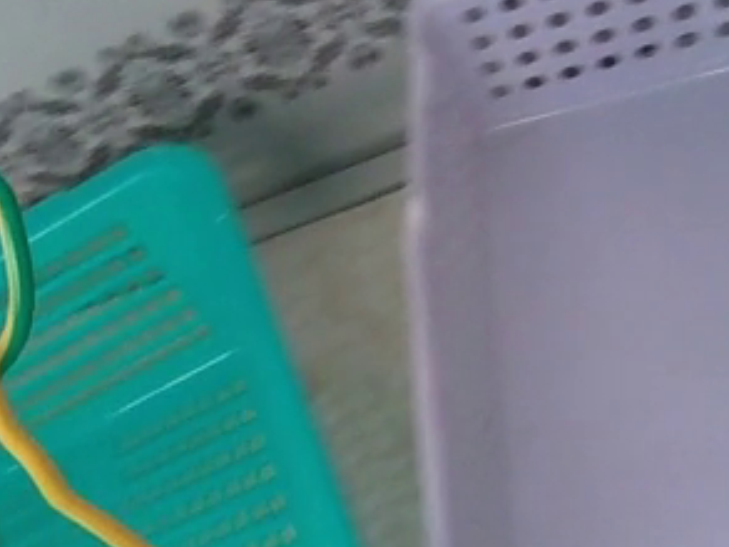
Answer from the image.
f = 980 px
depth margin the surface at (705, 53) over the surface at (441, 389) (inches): 4
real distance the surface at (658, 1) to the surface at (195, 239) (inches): 8
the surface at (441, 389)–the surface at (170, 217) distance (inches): 5
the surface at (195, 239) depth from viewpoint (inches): 15
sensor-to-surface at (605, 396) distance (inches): 15
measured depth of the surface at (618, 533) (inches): 14
